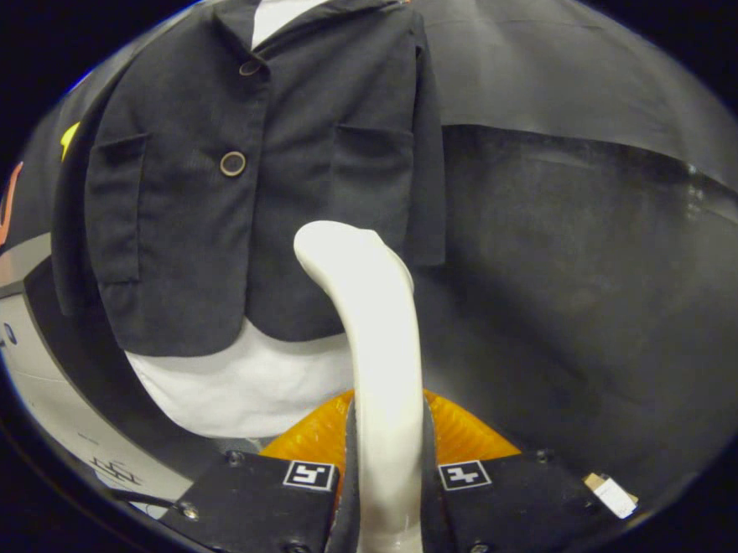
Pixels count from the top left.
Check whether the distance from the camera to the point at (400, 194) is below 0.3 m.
yep
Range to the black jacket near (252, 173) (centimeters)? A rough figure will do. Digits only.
18
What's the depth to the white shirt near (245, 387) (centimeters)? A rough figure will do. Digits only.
26
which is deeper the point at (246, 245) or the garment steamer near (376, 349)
point at (246, 245)
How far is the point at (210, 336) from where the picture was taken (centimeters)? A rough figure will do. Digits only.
22
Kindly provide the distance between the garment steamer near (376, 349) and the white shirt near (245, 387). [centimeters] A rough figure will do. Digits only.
24
